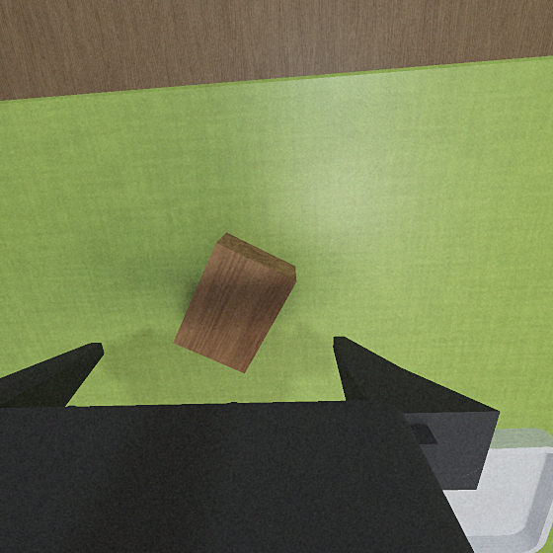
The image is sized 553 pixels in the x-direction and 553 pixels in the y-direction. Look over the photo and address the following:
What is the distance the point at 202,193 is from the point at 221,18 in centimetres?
72.9

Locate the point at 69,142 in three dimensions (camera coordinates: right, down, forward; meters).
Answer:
(-0.115, -0.074, 0.159)

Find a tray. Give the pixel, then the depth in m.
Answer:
(510,495), 0.237 m

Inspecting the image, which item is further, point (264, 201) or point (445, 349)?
point (445, 349)

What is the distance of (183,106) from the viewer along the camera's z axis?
0.15m

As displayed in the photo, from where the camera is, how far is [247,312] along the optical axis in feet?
0.53

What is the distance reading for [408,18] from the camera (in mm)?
638

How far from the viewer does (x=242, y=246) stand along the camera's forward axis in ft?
0.54

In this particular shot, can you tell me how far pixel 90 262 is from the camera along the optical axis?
18.3cm

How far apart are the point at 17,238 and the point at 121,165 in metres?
0.09

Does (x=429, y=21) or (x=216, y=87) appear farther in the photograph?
(x=429, y=21)

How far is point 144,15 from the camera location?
654 mm

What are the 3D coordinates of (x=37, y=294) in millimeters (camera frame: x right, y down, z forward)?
(-161, 12, 193)

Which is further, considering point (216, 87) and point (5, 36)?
point (5, 36)

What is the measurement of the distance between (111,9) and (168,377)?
2.842 ft

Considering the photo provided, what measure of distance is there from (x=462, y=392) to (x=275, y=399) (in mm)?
136

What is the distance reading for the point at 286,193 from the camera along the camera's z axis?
164 mm

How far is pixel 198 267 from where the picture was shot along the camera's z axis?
0.18 meters

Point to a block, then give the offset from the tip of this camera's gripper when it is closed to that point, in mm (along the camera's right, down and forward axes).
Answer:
[235,302], offset (2, -14, 41)
